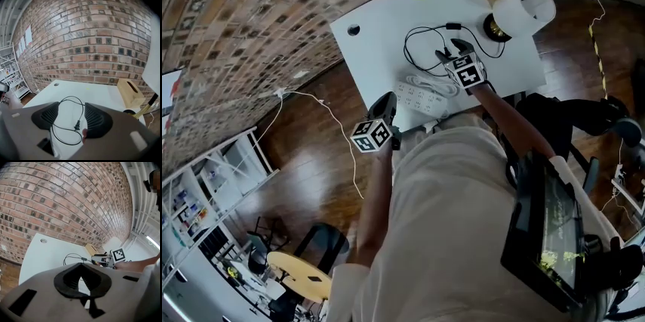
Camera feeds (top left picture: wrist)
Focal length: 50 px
what's the real distance the spot at pixel (77, 55) to the worktop near (103, 92)
Answer:
35.2 cm
Need to know if the spot at pixel (69, 108) is further from the camera than the worktop near (103, 92).
Answer:
no
How far into the scene is the spot at pixel (97, 87), counting from the camera?
Answer:
39.0 cm
